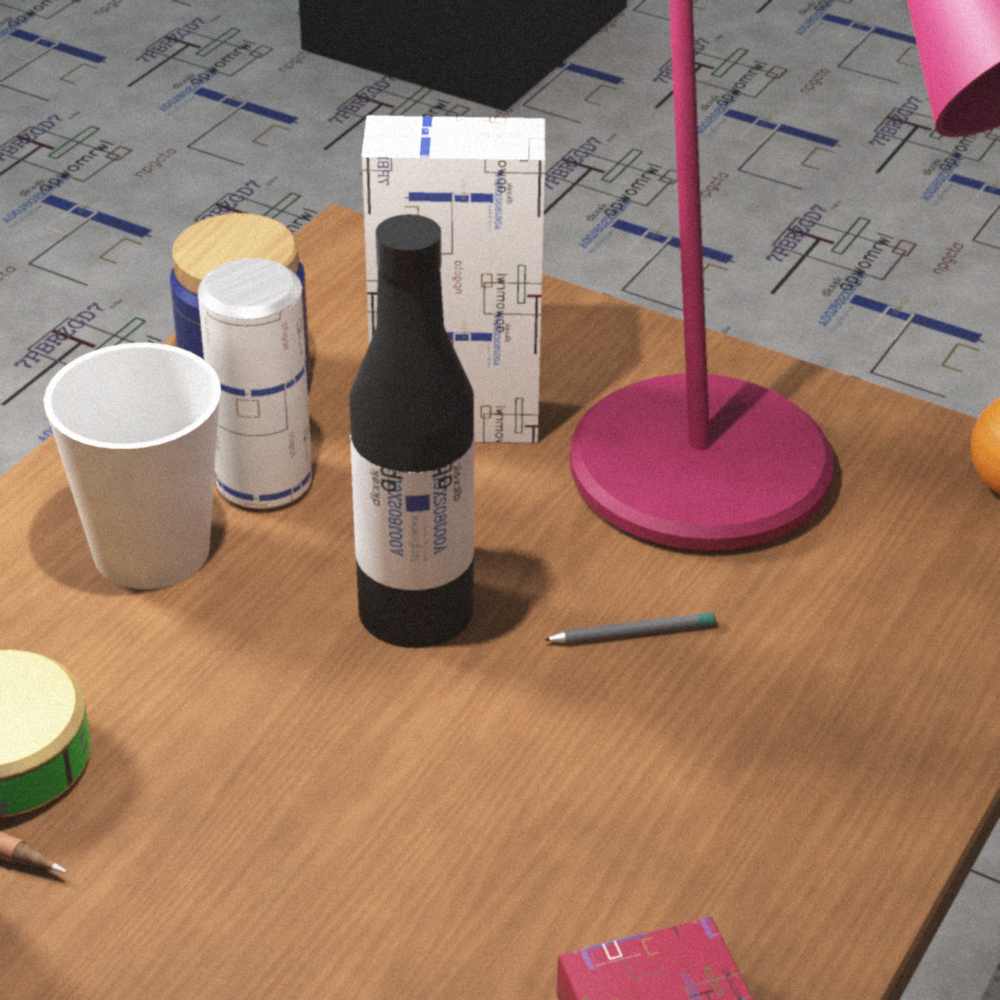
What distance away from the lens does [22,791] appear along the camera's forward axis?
1023mm

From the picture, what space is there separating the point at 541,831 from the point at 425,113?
203.9 centimetres

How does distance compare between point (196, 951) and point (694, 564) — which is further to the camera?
point (694, 564)

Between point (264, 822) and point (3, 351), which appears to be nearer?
point (264, 822)

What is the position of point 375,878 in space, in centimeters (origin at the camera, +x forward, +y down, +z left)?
(100.8, 17.3, 5.7)

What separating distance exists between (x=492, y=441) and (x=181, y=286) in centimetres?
19.5

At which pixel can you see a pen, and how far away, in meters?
[634,628], 1.129 meters

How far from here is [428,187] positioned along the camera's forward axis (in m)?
1.148

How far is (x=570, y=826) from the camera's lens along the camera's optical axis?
40.69 inches

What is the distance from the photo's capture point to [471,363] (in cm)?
122.0

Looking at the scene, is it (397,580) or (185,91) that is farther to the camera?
(185,91)

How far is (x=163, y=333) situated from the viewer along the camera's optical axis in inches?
100.72

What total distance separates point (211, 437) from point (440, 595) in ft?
0.462

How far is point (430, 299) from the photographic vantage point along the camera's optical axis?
1.011 metres

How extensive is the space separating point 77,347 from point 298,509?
4.561 feet

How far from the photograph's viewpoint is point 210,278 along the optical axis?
3.749 feet

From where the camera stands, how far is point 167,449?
1090mm

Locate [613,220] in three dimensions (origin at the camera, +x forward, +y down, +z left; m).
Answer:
(2.753, -0.348, -0.141)

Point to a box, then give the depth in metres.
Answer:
[479, 246], 1.171 metres
